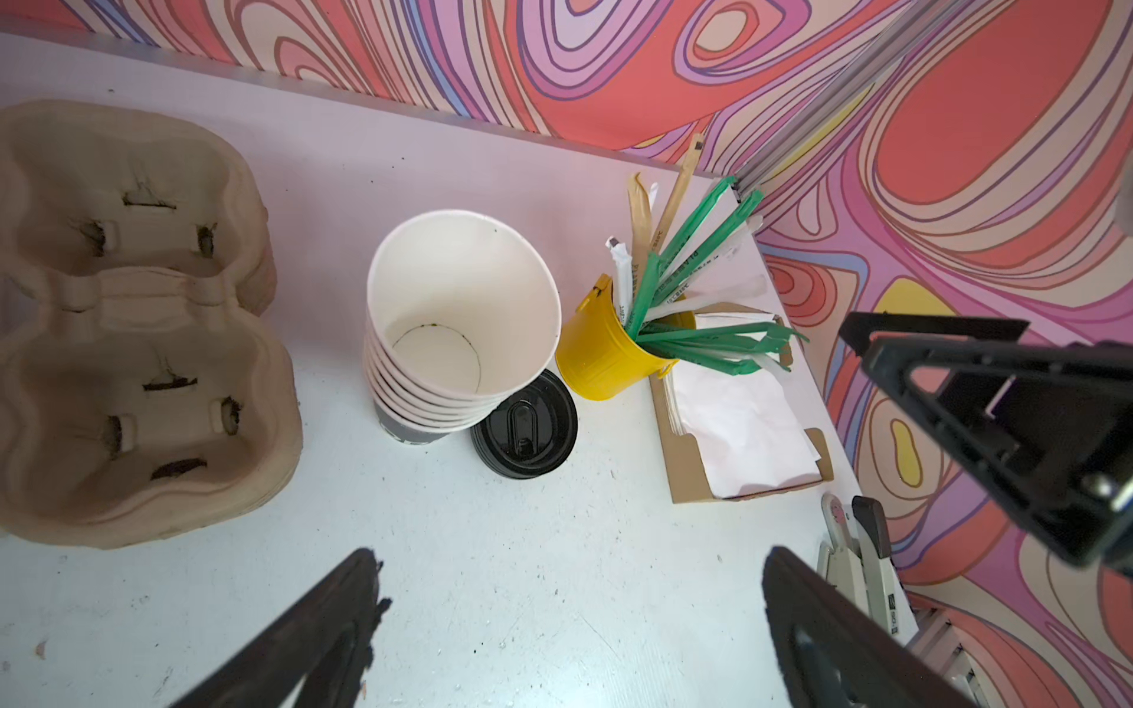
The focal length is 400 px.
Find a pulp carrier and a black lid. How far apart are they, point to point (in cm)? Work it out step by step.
Pulp carrier: pixel (141, 324), depth ≈ 19.9 cm
Black lid: pixel (525, 426), depth ≈ 34.5 cm
Gap in the image plane ≈ 19.3 cm
Depth gap = 34.5 − 19.9 = 14.6 cm
Straight-line distance = √(gap in the image plane² + depth gap²) = √(19.3² + 14.6²) = 24.2 cm
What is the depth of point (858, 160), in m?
0.63
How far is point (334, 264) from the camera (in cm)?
35.1
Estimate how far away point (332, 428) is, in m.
0.30
